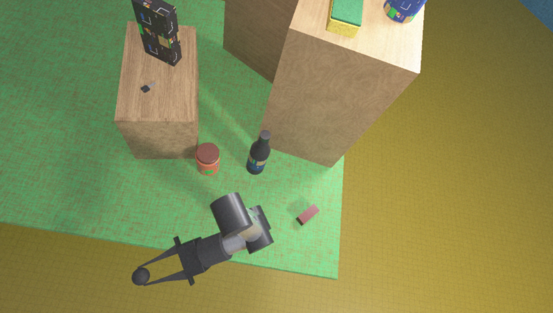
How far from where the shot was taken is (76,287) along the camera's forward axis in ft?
4.342

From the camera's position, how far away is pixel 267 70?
3.785ft

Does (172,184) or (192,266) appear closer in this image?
(192,266)

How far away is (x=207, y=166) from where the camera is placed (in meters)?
0.924

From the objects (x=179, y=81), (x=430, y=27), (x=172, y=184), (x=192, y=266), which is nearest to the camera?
(x=192, y=266)

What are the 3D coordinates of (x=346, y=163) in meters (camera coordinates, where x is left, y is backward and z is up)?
(-0.414, -1.826, -0.040)

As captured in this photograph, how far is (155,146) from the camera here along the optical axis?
0.910m

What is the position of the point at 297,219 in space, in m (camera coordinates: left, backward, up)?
(-0.066, -0.991, -0.202)

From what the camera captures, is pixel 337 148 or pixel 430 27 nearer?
pixel 337 148

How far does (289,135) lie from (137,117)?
440 mm

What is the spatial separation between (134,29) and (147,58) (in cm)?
11.0

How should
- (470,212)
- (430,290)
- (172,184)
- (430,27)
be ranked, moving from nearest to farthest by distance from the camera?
(172,184) < (430,290) < (470,212) < (430,27)

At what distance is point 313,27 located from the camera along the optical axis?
24.83 inches

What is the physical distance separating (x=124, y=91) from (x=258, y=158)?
0.399 meters

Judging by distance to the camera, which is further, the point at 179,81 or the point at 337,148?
the point at 337,148

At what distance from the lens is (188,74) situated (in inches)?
33.82

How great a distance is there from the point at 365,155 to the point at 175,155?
1.241 metres

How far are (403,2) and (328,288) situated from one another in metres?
1.305

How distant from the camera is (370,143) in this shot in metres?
1.918

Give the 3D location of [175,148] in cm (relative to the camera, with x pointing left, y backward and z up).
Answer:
(30.6, -93.3, 2.5)

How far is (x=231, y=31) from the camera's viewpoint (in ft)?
3.678

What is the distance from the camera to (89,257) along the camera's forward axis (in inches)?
54.29

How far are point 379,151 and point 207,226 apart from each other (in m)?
1.310
